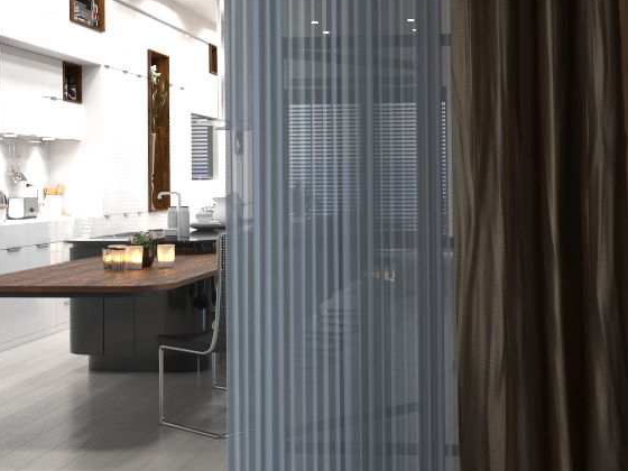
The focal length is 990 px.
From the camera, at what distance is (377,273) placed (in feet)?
7.51

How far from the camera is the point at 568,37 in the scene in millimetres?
2122

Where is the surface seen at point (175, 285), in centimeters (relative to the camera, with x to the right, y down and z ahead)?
(-65, 23, 476)

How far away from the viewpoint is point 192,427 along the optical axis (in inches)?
206

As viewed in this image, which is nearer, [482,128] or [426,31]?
[482,128]

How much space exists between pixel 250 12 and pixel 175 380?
4.47m

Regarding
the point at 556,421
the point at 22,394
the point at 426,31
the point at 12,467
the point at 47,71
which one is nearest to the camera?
the point at 556,421

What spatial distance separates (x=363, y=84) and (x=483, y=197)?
410mm

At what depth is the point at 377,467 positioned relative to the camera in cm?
231

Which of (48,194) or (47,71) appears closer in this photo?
(47,71)

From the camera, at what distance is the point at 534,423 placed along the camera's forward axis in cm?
213

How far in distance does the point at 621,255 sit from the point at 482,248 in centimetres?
32

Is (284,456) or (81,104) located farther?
(81,104)

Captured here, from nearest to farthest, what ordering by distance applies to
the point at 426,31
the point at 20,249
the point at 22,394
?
the point at 426,31, the point at 22,394, the point at 20,249

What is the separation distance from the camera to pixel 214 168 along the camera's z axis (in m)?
13.5

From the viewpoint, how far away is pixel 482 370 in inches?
81.4

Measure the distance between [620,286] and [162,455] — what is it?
3071 mm

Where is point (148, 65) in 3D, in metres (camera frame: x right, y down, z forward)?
(-1.77, -1.83, 10.77)

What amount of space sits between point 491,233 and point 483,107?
27cm

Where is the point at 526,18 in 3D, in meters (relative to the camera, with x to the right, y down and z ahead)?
(0.46, -0.47, 2.11)

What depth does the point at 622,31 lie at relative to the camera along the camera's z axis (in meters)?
2.11

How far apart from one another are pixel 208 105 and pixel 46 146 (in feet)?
11.9

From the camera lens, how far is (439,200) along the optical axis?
87.5 inches
